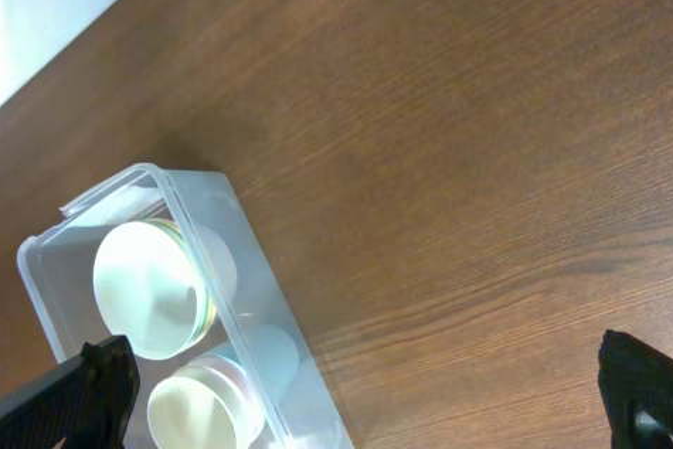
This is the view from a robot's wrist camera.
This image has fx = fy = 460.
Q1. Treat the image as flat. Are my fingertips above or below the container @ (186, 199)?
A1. below

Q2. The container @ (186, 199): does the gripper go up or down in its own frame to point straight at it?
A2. down

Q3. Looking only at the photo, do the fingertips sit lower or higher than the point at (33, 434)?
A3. higher

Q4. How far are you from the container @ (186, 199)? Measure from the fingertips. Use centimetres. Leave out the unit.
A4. 29.5

